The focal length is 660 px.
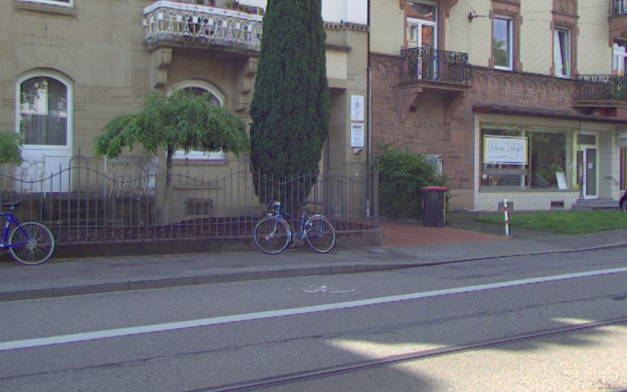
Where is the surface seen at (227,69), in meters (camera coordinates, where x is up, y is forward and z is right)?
(3.38, 18.09, -2.40)

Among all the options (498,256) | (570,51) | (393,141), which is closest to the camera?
(498,256)

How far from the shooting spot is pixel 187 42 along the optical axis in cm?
1635

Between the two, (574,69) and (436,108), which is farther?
(574,69)

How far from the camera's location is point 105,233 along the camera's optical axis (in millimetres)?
10940

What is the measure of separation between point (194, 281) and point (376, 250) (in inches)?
171

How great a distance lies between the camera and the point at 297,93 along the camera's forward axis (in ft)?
43.3

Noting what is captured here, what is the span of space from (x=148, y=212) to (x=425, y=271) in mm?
7404

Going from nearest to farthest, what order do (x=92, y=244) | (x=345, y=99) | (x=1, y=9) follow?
(x=92, y=244), (x=1, y=9), (x=345, y=99)

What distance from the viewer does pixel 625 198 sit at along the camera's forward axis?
25.7 meters

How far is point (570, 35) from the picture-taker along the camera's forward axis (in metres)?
27.1

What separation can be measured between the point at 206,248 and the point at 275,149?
8.45ft

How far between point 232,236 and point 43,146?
6.90 metres

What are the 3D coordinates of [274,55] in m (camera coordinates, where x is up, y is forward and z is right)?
(2.72, 13.14, -0.78)

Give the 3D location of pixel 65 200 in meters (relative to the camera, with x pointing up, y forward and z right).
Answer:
(-0.09, 13.25, -5.08)

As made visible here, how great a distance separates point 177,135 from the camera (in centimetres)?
1210

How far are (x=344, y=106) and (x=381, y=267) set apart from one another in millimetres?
10219

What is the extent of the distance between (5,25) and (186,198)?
6.11m

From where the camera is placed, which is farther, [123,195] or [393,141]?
[393,141]

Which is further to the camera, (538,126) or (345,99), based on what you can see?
(538,126)

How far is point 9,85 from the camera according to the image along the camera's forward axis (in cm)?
1525

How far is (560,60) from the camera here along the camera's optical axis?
27.4 meters

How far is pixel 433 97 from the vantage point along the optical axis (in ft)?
75.1
